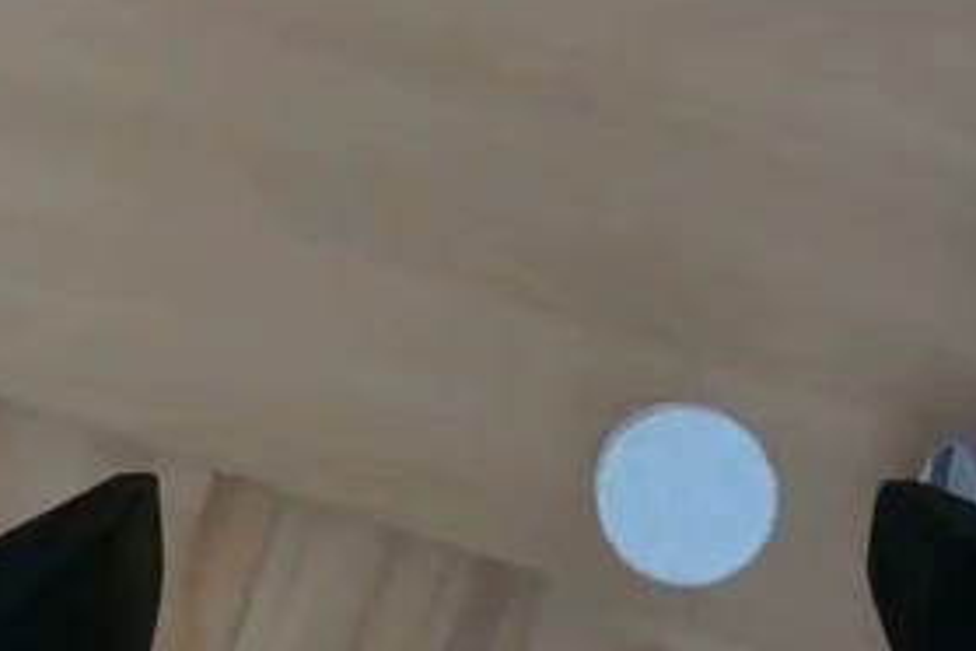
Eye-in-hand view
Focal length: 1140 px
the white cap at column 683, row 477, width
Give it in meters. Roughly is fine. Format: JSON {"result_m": 0.04}
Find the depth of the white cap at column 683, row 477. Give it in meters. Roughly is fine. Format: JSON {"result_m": 0.24}
